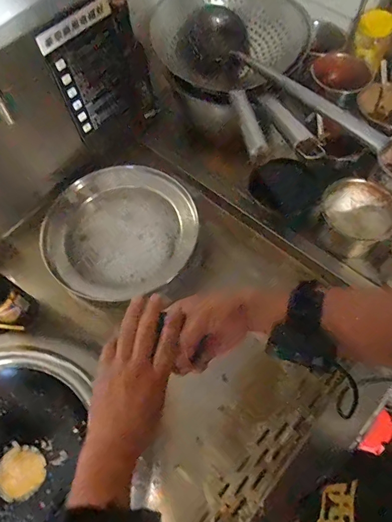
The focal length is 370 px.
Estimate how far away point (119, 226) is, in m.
0.74
